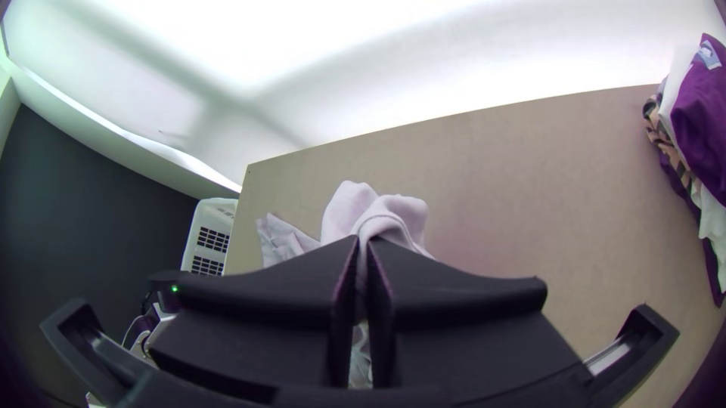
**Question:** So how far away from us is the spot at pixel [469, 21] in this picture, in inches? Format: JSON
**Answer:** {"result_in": 12.2}

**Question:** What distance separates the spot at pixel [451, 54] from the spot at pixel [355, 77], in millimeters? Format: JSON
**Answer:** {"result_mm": 180}

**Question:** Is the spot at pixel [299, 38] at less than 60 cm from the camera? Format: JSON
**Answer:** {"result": true}

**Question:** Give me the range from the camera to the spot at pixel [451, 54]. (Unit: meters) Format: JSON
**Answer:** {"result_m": 0.375}

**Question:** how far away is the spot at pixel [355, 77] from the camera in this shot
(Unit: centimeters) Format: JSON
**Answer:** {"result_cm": 46.2}

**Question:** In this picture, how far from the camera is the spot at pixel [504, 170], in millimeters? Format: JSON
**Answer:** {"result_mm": 311}

